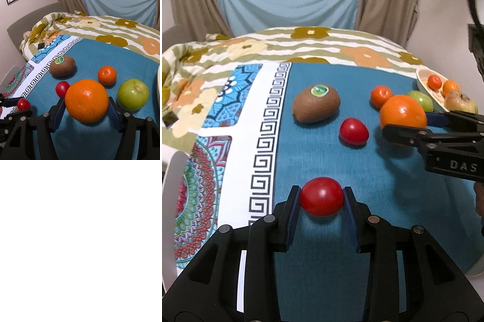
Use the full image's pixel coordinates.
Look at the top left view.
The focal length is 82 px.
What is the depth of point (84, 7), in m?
1.09
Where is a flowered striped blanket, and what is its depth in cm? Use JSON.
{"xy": [112, 26], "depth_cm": 71.5}
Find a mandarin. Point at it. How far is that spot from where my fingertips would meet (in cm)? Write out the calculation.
Where the fingertips would meet: at (86, 100), depth ≈ 12.9 cm
Mandarin: at (107, 75), depth ≈ 13.9 cm
Forward = object depth - fingertip depth = 13.9 - 12.9 = 1.0 cm
Right of the fingertips ≈ 3.6 cm
Down from the fingertips ≈ -4.1 cm
Straight-line distance = √(forward² + right² + down²) = √(1.0² + 3.6² + (-4.1)²) = 5.5 cm
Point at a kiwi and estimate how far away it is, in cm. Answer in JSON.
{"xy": [62, 67], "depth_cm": 16.2}
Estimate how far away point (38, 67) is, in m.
0.22
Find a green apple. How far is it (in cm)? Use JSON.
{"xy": [133, 94], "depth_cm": 9.5}
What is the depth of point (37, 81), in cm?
19.3
